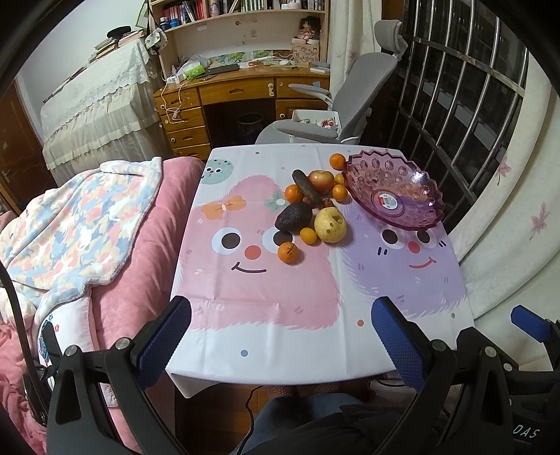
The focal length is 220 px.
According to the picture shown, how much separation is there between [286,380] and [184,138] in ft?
5.290

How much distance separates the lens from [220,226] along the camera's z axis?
1.586 feet

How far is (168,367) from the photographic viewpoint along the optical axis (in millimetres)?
312

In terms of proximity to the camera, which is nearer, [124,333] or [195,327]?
[195,327]

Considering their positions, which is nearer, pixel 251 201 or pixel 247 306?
pixel 247 306

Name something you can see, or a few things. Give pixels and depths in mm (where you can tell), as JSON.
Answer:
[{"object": "patterned blanket", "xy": [77, 228]}, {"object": "empty pink glass bowl", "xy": [395, 189]}, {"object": "dark cucumber", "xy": [308, 188], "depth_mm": 460}, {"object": "dark avocado", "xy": [293, 217], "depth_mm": 431}, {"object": "grey office chair", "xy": [350, 104], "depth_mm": 754}, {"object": "barred window", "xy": [472, 87]}]

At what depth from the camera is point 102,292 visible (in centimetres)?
51.2

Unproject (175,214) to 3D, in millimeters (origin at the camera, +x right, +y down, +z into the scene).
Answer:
(-378, -84, 718)

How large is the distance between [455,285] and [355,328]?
11.01 inches

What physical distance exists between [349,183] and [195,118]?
128.2cm

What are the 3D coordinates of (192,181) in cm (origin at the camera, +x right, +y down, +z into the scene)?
(-35.9, -23.4, 82.2)

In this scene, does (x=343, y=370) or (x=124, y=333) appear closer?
(x=343, y=370)

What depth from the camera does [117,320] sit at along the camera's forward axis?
475mm

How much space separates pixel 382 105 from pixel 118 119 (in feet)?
5.610

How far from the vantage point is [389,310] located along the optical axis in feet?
0.298

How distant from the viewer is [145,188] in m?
0.734

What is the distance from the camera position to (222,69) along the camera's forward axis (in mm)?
1163

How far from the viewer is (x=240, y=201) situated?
0.524 metres
